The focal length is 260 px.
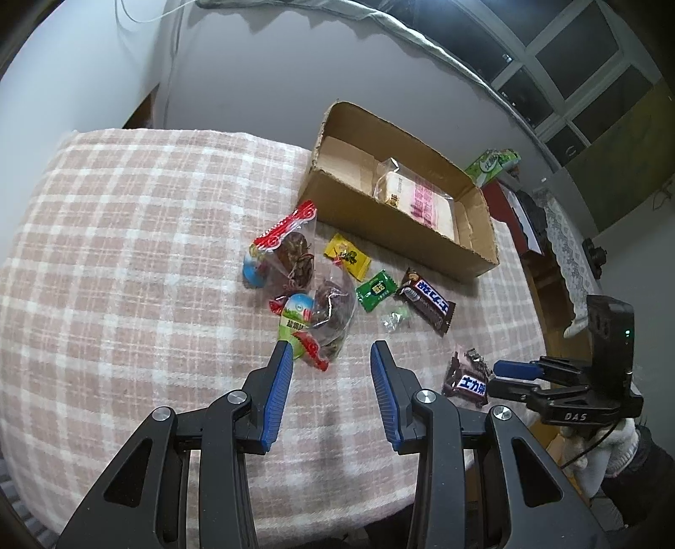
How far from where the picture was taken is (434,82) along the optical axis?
0.541 metres

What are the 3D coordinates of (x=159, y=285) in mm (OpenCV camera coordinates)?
(-139, 4, 174)

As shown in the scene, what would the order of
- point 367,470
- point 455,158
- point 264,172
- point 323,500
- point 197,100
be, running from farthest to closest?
point 455,158 > point 197,100 > point 264,172 > point 367,470 > point 323,500

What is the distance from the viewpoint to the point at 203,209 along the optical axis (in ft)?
0.703

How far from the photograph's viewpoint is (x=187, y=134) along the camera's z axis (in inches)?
9.20

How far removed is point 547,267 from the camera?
1174 mm

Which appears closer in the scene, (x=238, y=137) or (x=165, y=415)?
(x=165, y=415)

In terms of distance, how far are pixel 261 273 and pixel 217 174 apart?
0.419 ft

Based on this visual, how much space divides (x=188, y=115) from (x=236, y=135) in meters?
0.519

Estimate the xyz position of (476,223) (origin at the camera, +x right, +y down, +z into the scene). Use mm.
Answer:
(216, -86, 342)

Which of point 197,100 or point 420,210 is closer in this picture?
point 420,210

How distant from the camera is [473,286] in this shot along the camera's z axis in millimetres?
341

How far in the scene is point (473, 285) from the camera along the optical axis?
342 millimetres

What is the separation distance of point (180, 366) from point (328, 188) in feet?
0.619

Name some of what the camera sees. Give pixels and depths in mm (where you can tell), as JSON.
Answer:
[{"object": "table", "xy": [126, 253], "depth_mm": 168}, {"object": "clear snack bags", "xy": [320, 312]}]

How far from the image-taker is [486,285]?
35.9 centimetres

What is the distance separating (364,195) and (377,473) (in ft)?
0.810

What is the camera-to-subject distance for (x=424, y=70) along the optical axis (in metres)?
0.506
